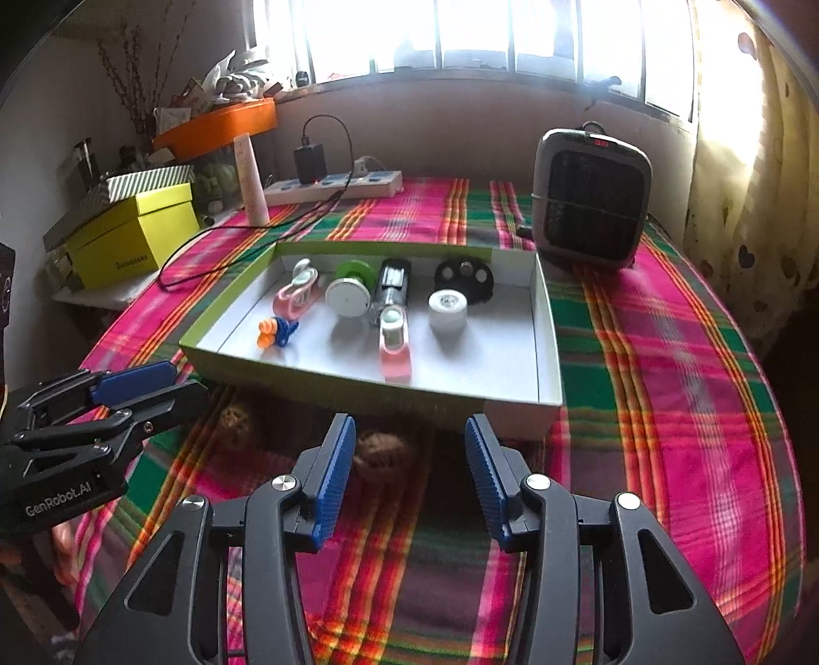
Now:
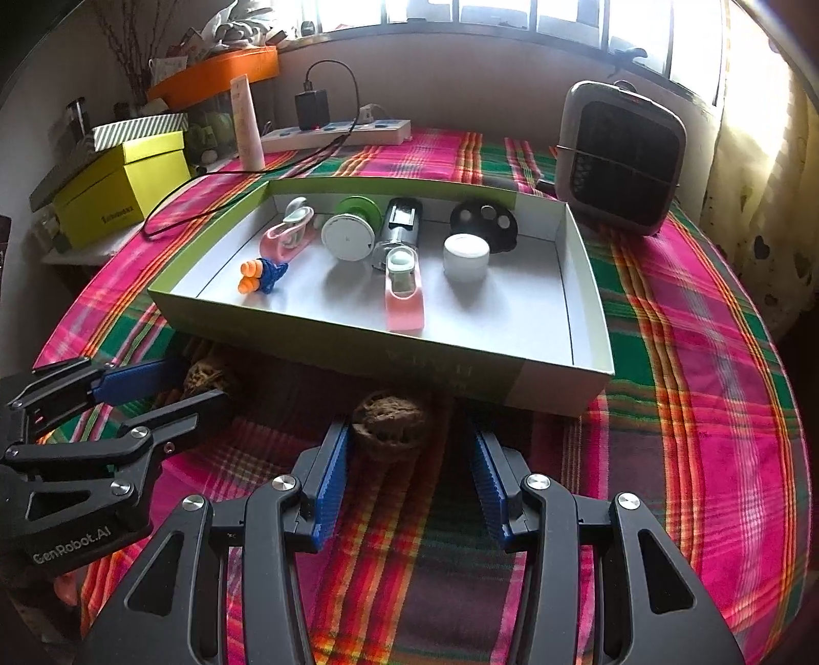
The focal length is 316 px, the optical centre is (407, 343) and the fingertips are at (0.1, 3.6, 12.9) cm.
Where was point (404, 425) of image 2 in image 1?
[390, 454]
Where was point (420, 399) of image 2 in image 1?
[407, 432]
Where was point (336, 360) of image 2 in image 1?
[340, 404]
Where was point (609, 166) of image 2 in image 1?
[579, 210]
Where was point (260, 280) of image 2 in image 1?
[275, 336]
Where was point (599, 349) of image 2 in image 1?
[554, 385]
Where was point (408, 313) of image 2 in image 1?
[398, 364]
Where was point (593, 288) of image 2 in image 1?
[552, 333]
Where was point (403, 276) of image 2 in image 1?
[394, 333]
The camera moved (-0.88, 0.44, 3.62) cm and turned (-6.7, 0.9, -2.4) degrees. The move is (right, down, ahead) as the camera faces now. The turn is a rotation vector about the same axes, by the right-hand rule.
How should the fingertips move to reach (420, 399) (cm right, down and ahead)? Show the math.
Same point in image 1: (407, 432)
Lens distortion: small
Corrected for the turn = (407, 432) rotated by (6.7, -0.9, 2.4) degrees = (399, 393)
Disparity in x = 399 - 420 = -21 px
Pixels from centre = 399 - 407 = -8 px
Depth = (focal length * move right - pixels from centre * move ahead) / disparity = (316 * (-0.88) - (-8) * 3.62) / (-21) = (-278.08 - (-28.96)) / (-21) = -249.12 / (-21) = 11.9 cm
Right of the camera = (x - centre x) * depth / focal length = (420 - 407) * 11.9 / 316 = 0.5 cm
Down from the camera = (y - centre y) * depth / focal length = (399 - 343) * 11.9 / 316 = 2.1 cm
Offset = (right, down, depth) - fingertips = (0.5, 2.1, 11.9) - (0.1, 3.6, 12.9) = (0.4, -1.5, -1.0) cm
Between the fingers? maybe
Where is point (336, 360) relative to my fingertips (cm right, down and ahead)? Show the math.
Same point in image 1: (340, 404)
Lens distortion: small
Corrected for the turn = (340, 404) rotated by (6.7, -0.9, 2.4) degrees = (334, 364)
Disparity in y = 364 - 360 = 4 px, too small to triangulate
Depth by eye ~ 13.5 cm
Right of the camera = (x - centre x) * depth / focal length = (336 - 407) * 13.5 / 316 = -3.0 cm
Down from the camera = (y - centre y) * depth / focal length = (360 - 343) * 13.5 / 316 = 0.7 cm
Offset = (right, down, depth) - fingertips = (-3.0, 0.7, 13.5) - (0.1, 3.6, 12.9) = (-3.1, -2.9, 0.6) cm
Between the fingers? no
